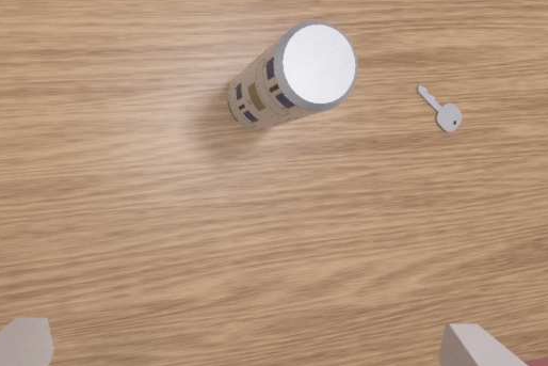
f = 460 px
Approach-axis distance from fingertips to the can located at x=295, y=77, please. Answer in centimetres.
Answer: About 17.3cm.
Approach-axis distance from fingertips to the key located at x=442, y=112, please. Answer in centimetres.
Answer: About 33.9cm.
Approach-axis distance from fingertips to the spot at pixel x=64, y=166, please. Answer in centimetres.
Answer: About 24.2cm.
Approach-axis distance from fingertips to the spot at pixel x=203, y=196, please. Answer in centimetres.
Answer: About 25.9cm.
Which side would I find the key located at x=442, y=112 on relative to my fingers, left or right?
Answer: Right.
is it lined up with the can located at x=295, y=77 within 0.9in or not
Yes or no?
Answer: No.
